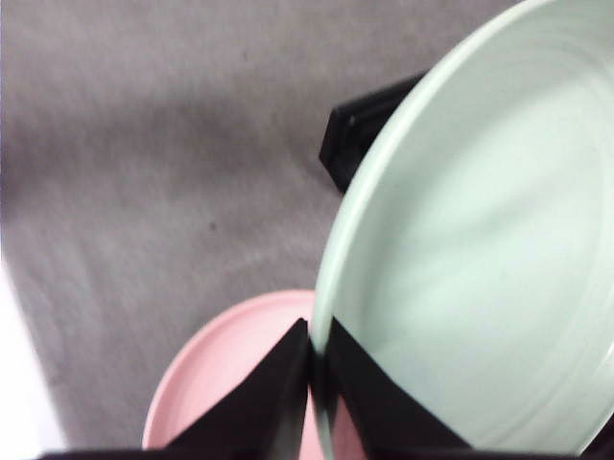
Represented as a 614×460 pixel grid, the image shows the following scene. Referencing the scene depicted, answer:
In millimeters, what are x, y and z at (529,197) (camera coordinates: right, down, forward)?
(81, -12, 165)

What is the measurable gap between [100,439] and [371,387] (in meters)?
0.298

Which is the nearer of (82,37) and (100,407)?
(100,407)

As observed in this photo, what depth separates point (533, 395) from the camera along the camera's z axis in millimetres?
198

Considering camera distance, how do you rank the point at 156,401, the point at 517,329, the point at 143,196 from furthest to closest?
the point at 143,196
the point at 156,401
the point at 517,329

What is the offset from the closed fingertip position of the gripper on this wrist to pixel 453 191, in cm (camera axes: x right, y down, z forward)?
(4.6, -4.2, 2.3)

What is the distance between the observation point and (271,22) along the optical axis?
0.443 meters

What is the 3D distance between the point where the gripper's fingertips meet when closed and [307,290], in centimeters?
23.4

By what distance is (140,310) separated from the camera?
33.6cm

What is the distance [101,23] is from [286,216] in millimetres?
265

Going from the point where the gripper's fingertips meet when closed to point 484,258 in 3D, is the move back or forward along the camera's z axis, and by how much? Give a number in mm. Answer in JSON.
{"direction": "forward", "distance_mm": 43}

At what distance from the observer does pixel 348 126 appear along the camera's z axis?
33.1 centimetres

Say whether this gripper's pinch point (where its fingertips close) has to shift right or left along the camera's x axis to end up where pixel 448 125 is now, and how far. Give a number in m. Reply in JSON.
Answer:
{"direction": "right", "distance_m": 0.039}

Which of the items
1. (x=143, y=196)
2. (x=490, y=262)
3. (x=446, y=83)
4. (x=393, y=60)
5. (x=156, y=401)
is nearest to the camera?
(x=446, y=83)

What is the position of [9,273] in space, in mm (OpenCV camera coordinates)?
(-234, 35, 333)

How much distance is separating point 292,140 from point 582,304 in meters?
0.270

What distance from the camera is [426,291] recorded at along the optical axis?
157mm

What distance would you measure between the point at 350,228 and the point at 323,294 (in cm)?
1.7

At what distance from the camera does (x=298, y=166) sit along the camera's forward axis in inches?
15.41

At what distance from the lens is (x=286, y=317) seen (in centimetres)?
32.7

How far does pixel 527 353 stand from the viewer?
19.7 cm

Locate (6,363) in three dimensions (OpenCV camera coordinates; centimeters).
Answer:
(-22.3, 9.8, 31.2)

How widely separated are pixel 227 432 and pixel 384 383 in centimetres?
3.1

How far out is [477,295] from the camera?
171 mm

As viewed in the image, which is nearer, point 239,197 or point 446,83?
point 446,83

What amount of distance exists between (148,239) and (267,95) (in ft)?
0.570

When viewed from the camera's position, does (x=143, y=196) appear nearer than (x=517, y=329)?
No
